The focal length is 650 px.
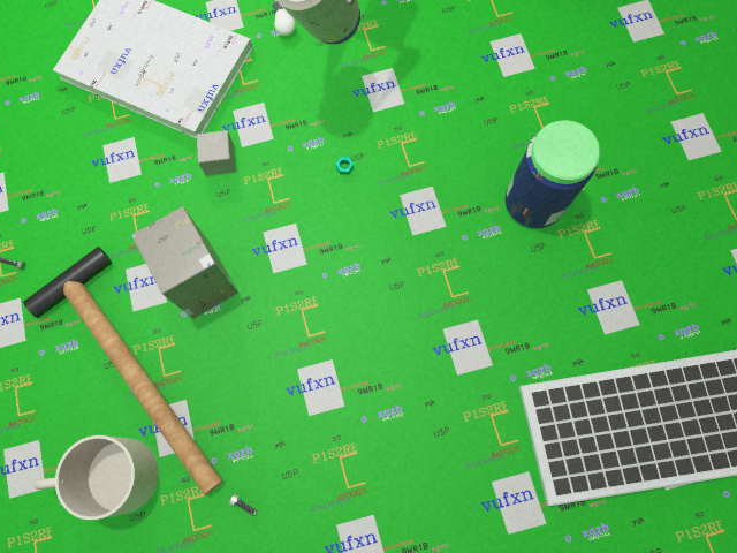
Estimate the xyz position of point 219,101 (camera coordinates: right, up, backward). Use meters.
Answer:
(-0.200, 0.233, -0.866)

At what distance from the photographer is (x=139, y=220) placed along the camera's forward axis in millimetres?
821

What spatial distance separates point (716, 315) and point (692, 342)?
4.5 cm

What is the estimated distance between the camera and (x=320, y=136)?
2.795 ft

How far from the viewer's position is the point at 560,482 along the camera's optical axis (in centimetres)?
71.8

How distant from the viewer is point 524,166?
71.7cm

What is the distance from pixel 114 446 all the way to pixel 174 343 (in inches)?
5.29

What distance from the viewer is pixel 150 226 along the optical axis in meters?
0.687

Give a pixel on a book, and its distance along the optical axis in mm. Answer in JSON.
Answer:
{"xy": [156, 61], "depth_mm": 859}

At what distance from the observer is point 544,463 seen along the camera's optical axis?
0.726 metres

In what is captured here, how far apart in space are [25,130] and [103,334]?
321 millimetres

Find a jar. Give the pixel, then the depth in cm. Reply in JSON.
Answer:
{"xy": [552, 173], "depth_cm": 67.9}

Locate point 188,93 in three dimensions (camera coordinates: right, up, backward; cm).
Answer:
(-23.6, 23.9, -84.6)

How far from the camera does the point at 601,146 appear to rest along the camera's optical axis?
2.771 ft

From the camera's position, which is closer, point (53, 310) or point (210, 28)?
point (53, 310)

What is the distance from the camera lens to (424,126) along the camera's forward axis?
85.5 cm

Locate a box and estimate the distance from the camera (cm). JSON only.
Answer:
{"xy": [184, 263], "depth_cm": 67.5}

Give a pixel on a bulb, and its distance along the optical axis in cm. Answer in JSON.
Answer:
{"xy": [283, 20], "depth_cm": 86.8}

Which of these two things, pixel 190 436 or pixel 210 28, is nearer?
pixel 190 436

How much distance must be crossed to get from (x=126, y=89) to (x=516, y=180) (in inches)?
20.29
